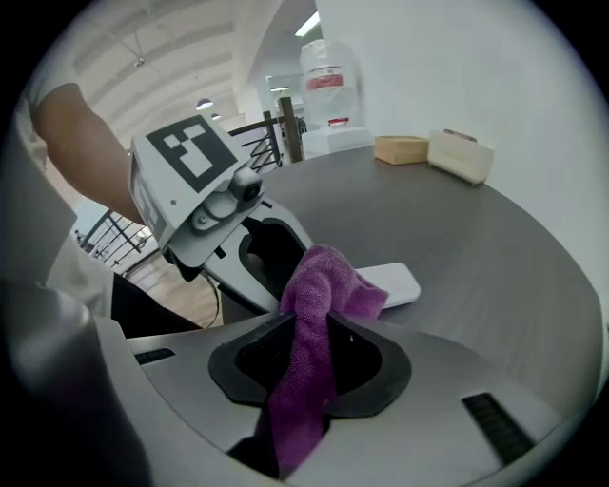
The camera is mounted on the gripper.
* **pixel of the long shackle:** No long shackle visible.
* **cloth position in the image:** <306, 335>
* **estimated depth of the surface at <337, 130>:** 59.9 cm.
